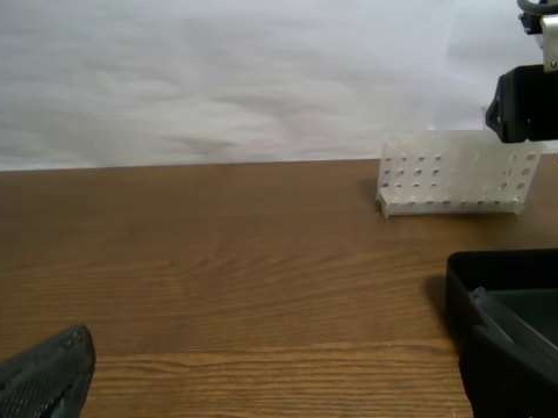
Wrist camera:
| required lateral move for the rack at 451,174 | Right |
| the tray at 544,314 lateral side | Right |
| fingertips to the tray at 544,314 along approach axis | 202 mm |
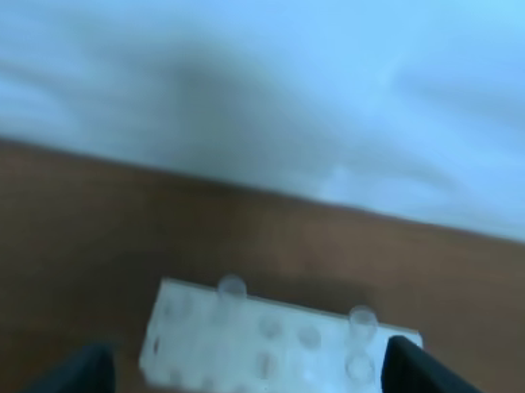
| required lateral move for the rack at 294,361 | Right |
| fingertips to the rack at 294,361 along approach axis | 132 mm |
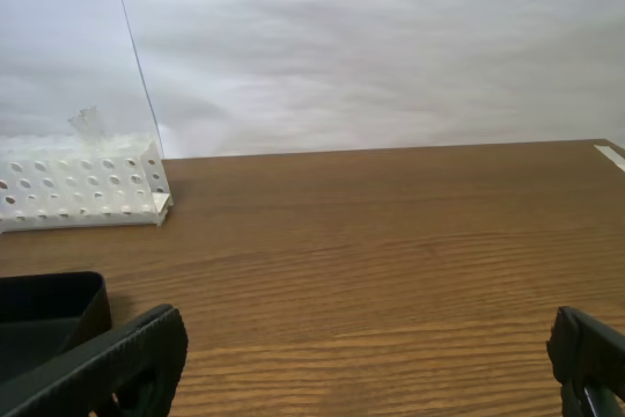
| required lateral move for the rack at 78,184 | Left |
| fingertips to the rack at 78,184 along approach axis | 296 mm |
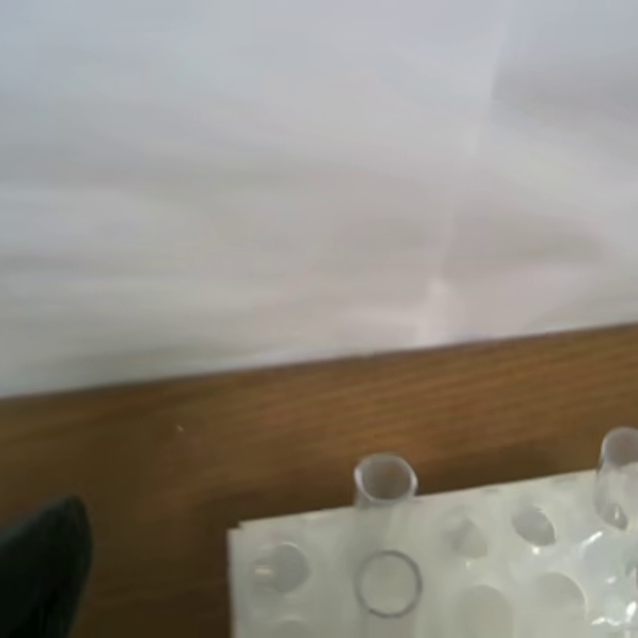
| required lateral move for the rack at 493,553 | Right |
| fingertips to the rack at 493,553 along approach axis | 65 mm |
